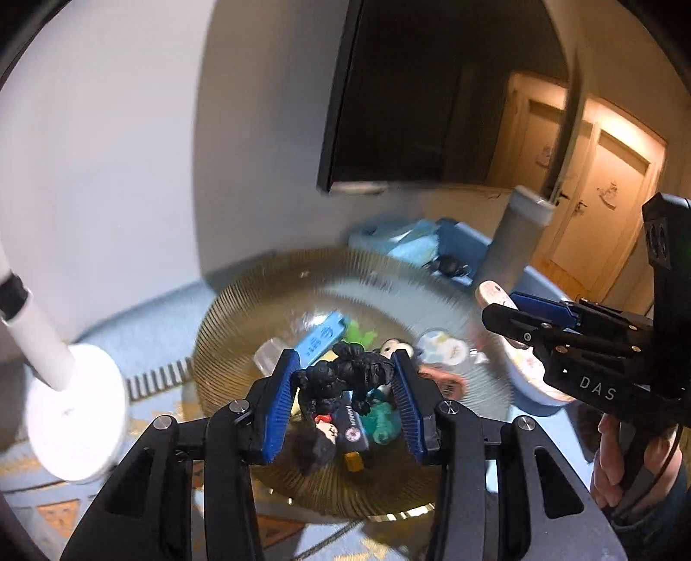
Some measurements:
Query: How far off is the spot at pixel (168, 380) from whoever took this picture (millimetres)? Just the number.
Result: 209
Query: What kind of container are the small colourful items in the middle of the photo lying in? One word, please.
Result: Bowl
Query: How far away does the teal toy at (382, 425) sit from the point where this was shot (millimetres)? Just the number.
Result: 195
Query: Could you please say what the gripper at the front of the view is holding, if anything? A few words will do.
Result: A black, lumpy object
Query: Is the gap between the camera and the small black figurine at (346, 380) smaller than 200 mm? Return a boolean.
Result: true
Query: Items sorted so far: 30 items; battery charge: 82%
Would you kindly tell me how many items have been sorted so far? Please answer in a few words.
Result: 30 items
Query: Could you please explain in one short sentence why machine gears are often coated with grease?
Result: Grease reduces friction and wear between the gear teeth.
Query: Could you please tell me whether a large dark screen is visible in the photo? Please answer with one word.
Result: Yes
